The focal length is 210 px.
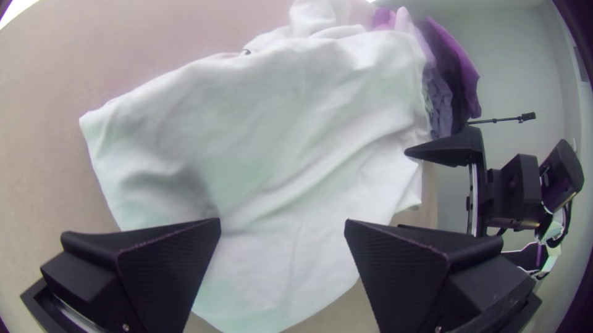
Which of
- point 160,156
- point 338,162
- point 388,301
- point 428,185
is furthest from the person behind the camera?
point 428,185

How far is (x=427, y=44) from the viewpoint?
26.9cm

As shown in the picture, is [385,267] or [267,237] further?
[267,237]

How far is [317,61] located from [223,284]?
0.477 feet

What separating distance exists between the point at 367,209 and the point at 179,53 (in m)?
0.187

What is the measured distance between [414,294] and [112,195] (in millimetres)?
133

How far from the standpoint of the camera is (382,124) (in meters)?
0.155

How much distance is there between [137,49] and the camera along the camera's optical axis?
0.108 meters

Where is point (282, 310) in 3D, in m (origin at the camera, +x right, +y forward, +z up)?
(0.001, 0.119, -0.093)

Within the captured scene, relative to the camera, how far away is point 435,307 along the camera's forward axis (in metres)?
0.038

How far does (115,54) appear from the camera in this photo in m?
0.098

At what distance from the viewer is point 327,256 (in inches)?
5.26

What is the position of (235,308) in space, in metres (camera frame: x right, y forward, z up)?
(-0.029, 0.113, -0.088)

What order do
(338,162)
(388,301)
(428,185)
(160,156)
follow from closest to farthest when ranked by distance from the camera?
1. (388,301)
2. (160,156)
3. (338,162)
4. (428,185)

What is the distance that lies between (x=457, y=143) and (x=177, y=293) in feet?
0.828

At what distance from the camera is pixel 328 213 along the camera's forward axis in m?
0.143

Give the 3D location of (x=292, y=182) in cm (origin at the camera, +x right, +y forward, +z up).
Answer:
(0.7, 13.0, -0.7)

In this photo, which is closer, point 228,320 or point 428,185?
point 228,320

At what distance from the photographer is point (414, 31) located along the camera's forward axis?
0.288 meters

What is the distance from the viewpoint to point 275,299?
11.8cm

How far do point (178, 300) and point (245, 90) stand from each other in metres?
0.097

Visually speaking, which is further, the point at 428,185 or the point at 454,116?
the point at 428,185

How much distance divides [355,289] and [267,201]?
23.2 cm
